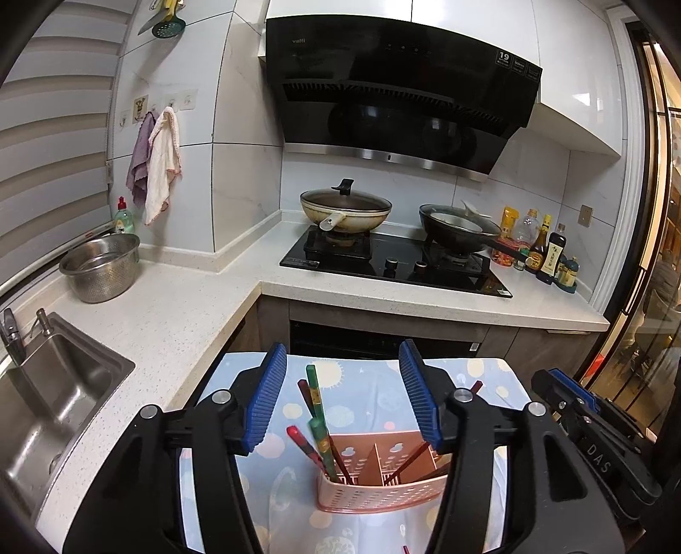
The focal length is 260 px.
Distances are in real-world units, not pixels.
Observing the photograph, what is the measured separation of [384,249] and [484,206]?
570mm

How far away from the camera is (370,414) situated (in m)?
0.411

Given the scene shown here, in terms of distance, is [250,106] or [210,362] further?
[250,106]

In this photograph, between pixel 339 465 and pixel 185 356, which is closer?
pixel 339 465

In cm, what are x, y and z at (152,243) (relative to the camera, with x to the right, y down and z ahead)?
(-60.6, -10.7, 67.5)

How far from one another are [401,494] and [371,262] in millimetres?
701

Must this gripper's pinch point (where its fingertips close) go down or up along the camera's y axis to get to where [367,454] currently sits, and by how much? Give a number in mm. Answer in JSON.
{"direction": "down", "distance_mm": 175}

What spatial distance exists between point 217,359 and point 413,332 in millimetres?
512

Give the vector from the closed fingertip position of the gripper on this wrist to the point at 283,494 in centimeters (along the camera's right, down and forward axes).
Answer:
(-8.0, 26.5, 13.1)

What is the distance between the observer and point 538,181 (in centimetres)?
97.3

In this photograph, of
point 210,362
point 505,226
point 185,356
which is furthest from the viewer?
point 505,226

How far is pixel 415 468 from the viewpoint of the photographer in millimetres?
265

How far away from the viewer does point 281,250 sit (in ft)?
2.862

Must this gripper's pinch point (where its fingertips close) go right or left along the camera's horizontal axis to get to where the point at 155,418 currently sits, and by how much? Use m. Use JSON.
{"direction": "left", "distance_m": 0.062}

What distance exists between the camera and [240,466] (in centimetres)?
28.8

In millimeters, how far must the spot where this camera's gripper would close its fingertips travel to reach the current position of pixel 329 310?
577

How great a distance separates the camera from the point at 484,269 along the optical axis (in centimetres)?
84.5

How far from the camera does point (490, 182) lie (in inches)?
40.26

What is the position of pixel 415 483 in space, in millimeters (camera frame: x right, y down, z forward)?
(71, 199, 187)

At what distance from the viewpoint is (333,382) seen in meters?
0.461

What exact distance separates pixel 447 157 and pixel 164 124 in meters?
1.007

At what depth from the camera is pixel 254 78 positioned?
0.623m

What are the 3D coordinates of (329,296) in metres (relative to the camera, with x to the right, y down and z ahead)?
(-0.031, 0.052, 0.673)

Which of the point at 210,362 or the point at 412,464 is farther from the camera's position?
the point at 210,362

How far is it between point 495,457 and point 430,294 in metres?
0.473

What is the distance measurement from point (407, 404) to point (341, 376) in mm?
137

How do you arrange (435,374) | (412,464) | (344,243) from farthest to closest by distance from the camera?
(344,243) > (412,464) > (435,374)
